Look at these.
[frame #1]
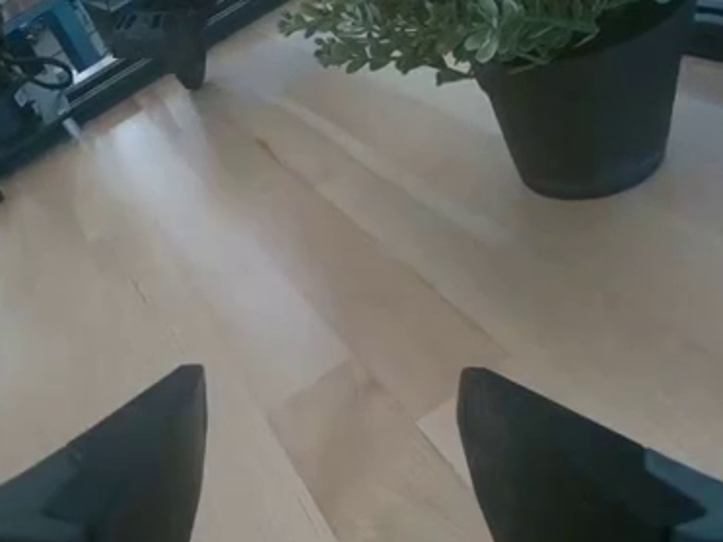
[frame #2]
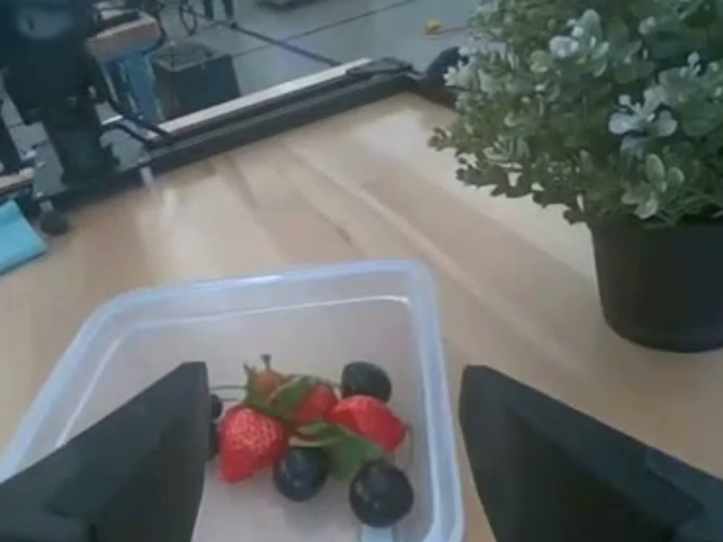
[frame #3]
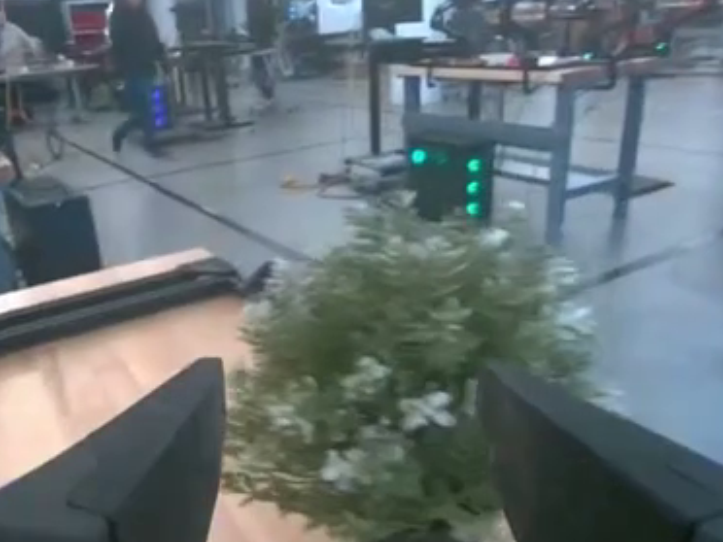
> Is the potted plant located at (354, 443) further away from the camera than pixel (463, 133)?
nope
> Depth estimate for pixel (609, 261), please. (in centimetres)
approx. 302.1 cm
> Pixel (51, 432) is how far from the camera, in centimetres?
approx. 49.4 cm
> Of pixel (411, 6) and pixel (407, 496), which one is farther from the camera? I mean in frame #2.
pixel (411, 6)
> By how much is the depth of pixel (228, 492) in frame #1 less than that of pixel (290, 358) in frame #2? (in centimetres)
10.4 cm
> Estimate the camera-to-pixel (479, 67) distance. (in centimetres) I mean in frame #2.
approx. 27.3 cm
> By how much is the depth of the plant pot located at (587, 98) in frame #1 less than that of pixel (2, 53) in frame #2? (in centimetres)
19.5 cm
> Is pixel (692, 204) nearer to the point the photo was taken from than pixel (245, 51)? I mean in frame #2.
yep
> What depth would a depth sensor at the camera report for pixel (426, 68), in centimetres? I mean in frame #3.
approx. 349.4 cm
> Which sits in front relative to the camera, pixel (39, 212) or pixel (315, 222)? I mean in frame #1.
pixel (315, 222)
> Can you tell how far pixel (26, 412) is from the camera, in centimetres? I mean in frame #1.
approx. 31.4 cm
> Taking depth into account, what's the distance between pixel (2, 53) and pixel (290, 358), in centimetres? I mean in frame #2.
approx. 33.3 cm
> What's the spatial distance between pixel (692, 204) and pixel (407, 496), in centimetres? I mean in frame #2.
approx. 15.2 cm
